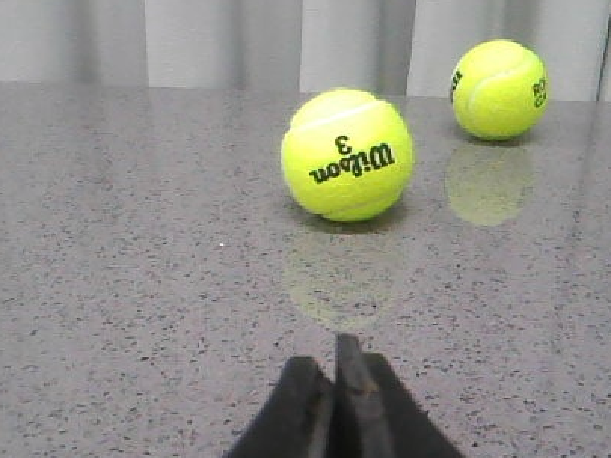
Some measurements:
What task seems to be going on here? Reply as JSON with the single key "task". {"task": "reaching to pick up a tennis ball"}
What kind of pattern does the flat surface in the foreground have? Small dark speckles
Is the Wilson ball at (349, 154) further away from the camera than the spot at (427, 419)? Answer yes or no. yes
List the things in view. Two yellow-green tennis balls, a grey surface, pale panels behind, dark gripper tips
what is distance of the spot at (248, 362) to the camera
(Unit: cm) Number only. 28.6
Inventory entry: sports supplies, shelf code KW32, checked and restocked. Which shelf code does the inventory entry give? The shelf code is KW32.
